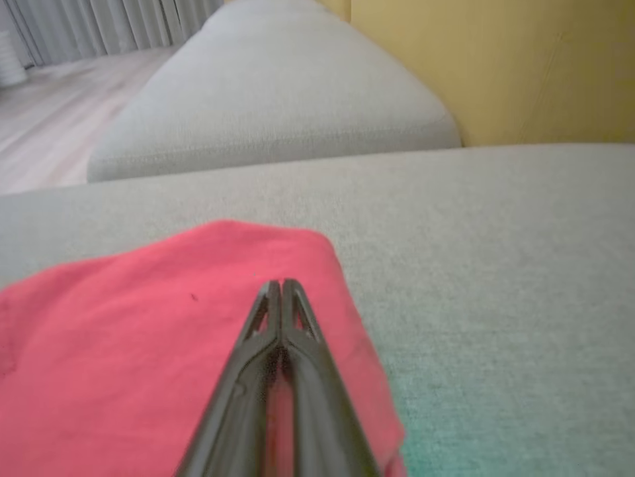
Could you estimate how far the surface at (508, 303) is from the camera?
6.9 inches, roughly.
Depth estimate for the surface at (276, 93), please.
About 19.5 inches from the camera.
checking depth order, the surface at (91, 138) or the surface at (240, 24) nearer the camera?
That would be the surface at (240, 24).
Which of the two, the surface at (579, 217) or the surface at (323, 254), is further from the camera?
The surface at (579, 217), by depth.
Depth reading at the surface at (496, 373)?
Somewhere near 5.7 inches.
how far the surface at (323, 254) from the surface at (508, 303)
I'd say 4.2 inches.
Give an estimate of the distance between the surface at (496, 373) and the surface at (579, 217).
Somewhere around 5.9 inches.
